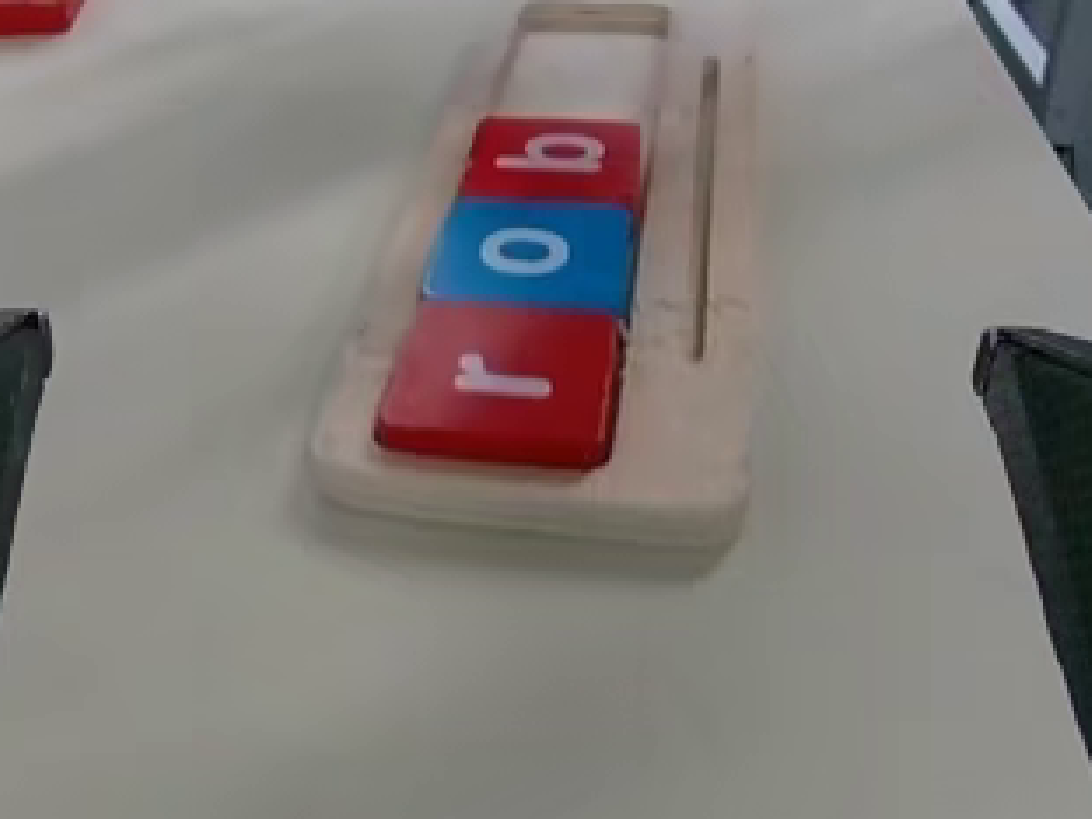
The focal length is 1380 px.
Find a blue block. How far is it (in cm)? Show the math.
Pixel: (505, 253)
Edges: (439, 244), (631, 262)
Size in the image = sqrt((631 - 439)^2 + (262 - 244)^2) = 193 px
Physical size ≈ 3.0 cm
Distance = focal length * physical size / size in the image = 1380 * 3.0 / 193 = 21.5 cm
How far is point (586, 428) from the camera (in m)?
0.180
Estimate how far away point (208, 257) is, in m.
0.241
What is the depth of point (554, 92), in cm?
27.4
